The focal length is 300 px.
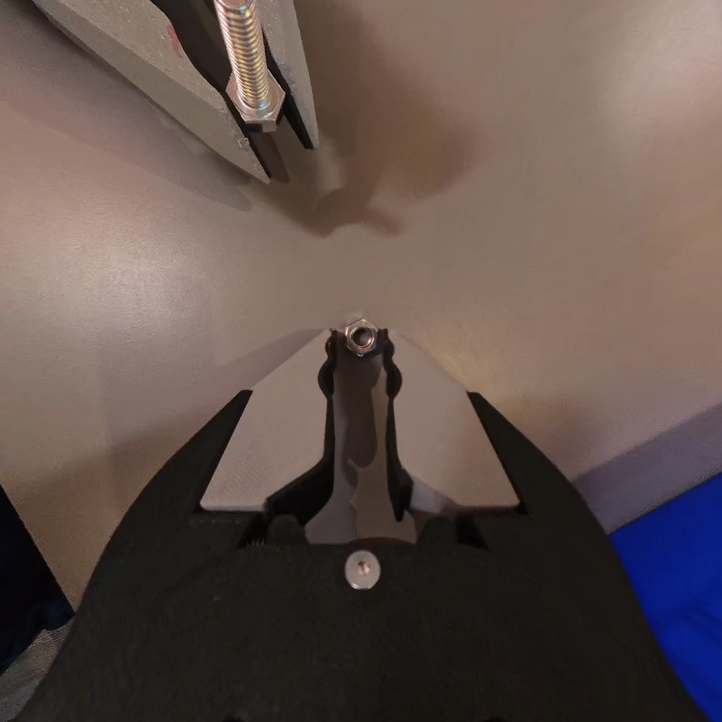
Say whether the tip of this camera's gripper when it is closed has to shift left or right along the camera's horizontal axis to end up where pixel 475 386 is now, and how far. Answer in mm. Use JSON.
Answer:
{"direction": "right", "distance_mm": 62}

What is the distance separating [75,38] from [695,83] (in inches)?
11.26

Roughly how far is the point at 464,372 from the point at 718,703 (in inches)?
5.24

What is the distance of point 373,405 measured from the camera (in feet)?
0.520

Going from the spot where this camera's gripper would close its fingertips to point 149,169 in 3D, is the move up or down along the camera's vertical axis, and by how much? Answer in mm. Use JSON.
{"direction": "up", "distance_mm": 77}

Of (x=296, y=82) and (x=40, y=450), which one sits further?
(x=40, y=450)

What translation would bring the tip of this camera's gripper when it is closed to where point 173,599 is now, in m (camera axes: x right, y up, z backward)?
(-0.028, -0.051, 0.107)

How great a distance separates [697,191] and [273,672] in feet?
0.909

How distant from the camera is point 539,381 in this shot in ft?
0.547

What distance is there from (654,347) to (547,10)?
190mm

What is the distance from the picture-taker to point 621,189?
6.59 inches

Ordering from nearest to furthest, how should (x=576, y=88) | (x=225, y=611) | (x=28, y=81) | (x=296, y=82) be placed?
(x=225, y=611)
(x=296, y=82)
(x=28, y=81)
(x=576, y=88)

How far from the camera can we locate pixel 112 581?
0.052 metres

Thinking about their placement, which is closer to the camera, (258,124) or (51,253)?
(258,124)

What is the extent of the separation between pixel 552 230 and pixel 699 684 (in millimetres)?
189

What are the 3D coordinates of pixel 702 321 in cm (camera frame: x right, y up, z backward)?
(19.7, 2.3, -17.5)

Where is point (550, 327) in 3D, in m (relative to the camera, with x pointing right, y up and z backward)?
(0.104, 0.018, -0.166)

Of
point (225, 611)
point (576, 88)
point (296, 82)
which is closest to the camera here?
point (225, 611)

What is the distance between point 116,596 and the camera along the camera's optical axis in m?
0.049

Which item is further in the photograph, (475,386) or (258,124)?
(475,386)

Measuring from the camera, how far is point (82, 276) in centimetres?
14.3

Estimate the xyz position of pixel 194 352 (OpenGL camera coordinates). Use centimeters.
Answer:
(-8.2, 0.4, -14.9)

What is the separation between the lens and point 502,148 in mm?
160

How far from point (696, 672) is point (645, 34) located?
0.293 metres

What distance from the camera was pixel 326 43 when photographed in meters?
0.150

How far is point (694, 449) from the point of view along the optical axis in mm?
177

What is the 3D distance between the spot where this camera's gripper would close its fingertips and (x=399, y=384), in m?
0.057
